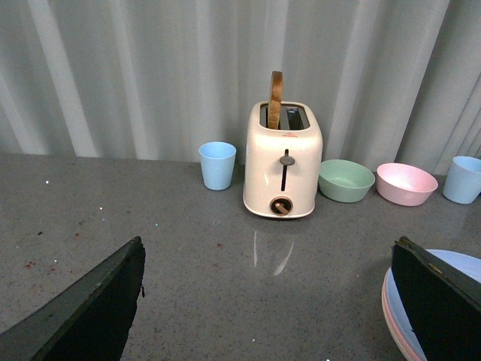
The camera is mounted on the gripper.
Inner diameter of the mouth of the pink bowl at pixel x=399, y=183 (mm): 112
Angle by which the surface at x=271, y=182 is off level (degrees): 89
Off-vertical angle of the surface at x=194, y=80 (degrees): 3
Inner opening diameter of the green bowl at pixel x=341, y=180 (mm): 124
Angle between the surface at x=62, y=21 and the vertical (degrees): 1
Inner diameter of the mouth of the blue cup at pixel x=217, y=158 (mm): 75
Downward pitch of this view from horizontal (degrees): 30
